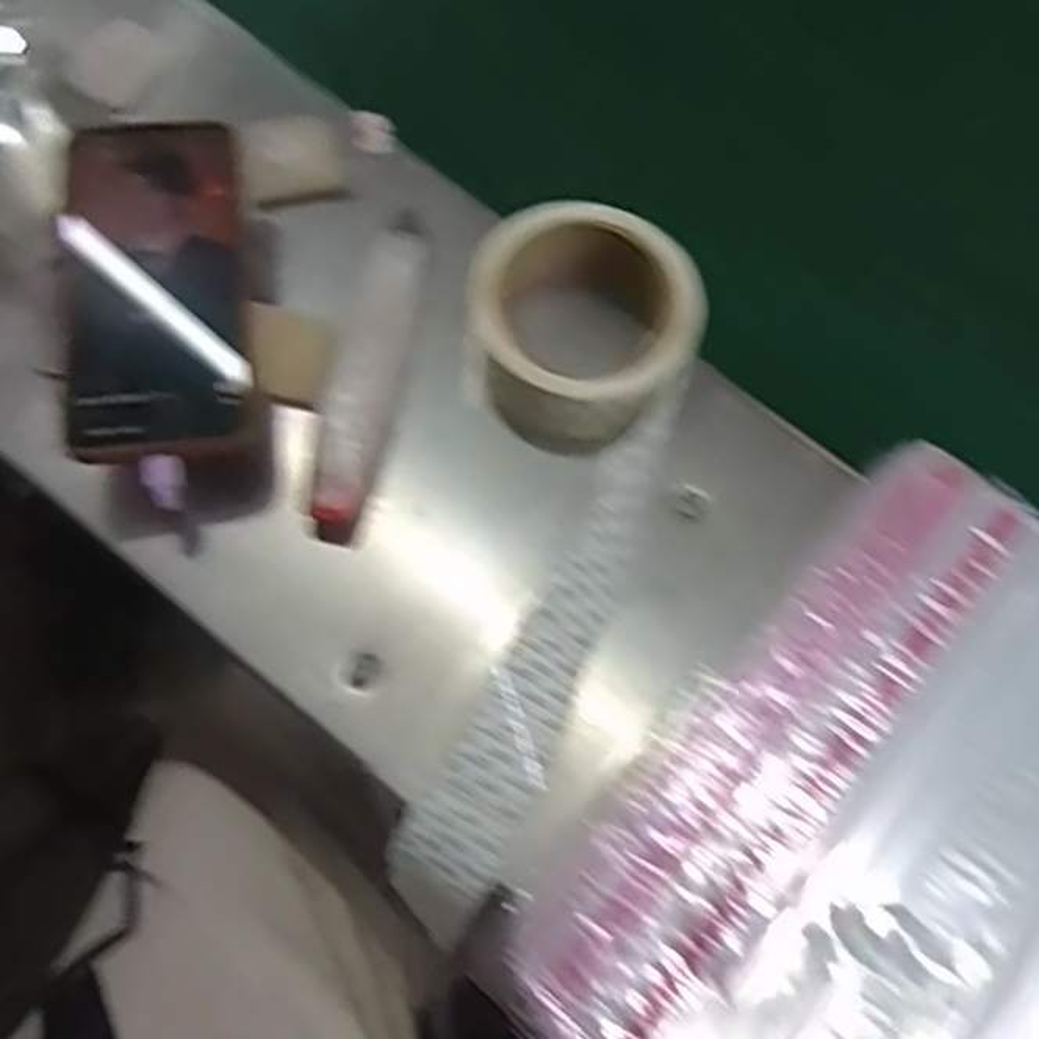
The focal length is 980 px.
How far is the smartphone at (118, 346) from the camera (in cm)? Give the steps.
Edge pixels: (158, 123), (164, 454)
Physical size across the view ≈ 14.1 cm
Size in pixels = √((164 - 158)² + (454 - 123)²) = 331 px
Depth = focal length × physical size / size in pixels = 980 × 14.1 / 331 = 41.7 cm
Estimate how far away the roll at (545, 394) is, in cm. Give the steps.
Edge pixels: (576, 200), (576, 454)
Physical size across the view ≈ 11.4 cm
Size in pixels = 454 - 200 = 254 px
Depth = focal length × physical size / size in pixels = 980 × 11.4 / 254 = 44.0 cm
